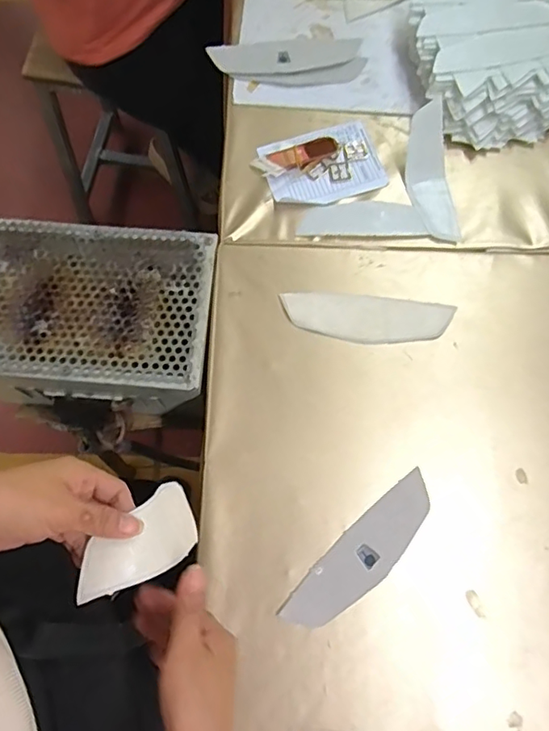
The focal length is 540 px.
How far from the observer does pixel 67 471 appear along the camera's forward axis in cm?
37.5

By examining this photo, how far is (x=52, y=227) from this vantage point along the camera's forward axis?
669mm

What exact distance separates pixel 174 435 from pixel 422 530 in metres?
0.75

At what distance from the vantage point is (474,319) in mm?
625

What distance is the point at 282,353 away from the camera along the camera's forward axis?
2.021ft

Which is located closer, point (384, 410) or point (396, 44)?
point (384, 410)

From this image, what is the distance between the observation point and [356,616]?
0.54 meters

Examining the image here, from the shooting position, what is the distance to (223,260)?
2.129 ft

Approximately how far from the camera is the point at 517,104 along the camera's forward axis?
671mm

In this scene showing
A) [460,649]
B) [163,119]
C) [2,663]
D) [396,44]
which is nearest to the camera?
[2,663]

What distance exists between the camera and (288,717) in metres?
0.51

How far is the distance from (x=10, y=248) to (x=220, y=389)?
324 millimetres

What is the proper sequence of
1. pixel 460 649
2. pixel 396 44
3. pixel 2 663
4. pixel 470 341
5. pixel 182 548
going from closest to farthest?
1. pixel 2 663
2. pixel 182 548
3. pixel 460 649
4. pixel 470 341
5. pixel 396 44

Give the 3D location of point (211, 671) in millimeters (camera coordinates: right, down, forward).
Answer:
(-43, 206, 361)

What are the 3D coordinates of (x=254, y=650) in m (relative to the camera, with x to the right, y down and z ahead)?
(-0.019, 0.280, 0.527)

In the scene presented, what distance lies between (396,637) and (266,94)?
67.5cm

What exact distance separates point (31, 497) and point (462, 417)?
1.456 feet

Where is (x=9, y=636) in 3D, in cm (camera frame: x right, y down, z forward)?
(-17.6, 18.0, 35.7)

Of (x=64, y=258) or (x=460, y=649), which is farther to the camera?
(x=64, y=258)

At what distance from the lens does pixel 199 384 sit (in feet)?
2.00

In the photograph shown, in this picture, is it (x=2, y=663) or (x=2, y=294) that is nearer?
(x=2, y=663)

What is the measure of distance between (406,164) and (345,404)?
31.4cm

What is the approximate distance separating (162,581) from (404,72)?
0.70 metres
